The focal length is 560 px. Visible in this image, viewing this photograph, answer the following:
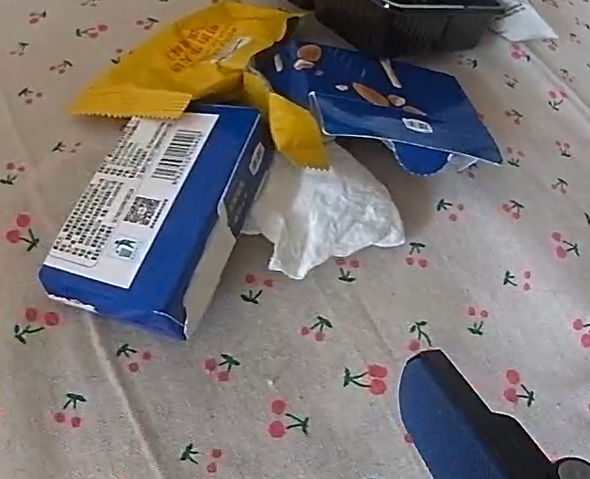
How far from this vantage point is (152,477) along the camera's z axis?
17.4cm

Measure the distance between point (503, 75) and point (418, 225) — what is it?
133 millimetres

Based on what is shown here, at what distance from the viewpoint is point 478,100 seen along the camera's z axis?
0.29 m

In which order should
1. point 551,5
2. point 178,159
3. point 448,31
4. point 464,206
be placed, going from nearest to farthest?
1. point 178,159
2. point 464,206
3. point 448,31
4. point 551,5

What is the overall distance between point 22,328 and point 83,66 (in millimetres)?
148

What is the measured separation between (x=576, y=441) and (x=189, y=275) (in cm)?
17.0

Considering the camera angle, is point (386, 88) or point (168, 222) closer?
point (168, 222)

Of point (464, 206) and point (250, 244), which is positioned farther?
point (464, 206)

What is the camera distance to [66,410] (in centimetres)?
18.1

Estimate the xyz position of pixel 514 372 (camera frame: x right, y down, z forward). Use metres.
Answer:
(0.093, 0.055, 0.217)

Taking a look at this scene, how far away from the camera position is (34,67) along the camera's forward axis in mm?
263

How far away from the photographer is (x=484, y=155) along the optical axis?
0.23 m

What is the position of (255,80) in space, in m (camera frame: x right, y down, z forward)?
(-0.016, -0.067, 0.231)

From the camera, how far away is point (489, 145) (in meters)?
0.24

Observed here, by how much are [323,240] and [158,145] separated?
73 mm

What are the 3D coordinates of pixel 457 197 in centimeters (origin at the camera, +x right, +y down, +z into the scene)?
(7.7, -1.8, 25.6)

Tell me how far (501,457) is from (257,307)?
144 mm

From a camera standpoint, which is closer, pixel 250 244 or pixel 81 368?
pixel 81 368

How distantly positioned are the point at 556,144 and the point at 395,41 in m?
0.11

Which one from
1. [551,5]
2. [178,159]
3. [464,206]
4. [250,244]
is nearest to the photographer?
[178,159]

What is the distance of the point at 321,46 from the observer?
0.25 m

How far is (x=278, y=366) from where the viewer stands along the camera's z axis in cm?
20.5

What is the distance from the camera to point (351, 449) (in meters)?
0.19
